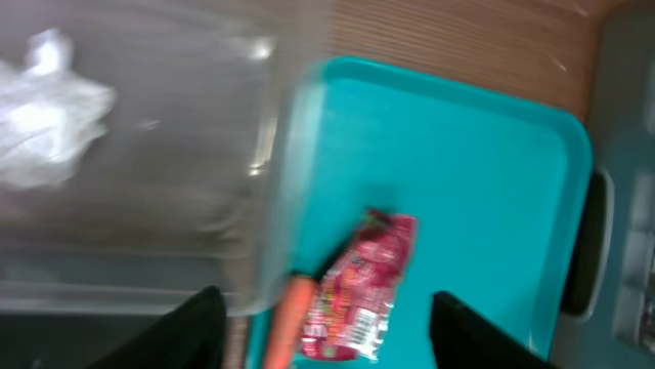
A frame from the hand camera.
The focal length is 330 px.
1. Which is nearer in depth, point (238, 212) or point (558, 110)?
Point (238, 212).
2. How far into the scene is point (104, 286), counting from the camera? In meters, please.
0.244 meters.
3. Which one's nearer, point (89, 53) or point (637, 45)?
Point (89, 53).
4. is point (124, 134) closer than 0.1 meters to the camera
No.
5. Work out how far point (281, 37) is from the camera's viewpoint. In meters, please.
0.256 meters.
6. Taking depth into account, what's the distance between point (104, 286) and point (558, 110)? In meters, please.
0.417 meters.
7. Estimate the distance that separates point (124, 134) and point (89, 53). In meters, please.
0.058 meters.
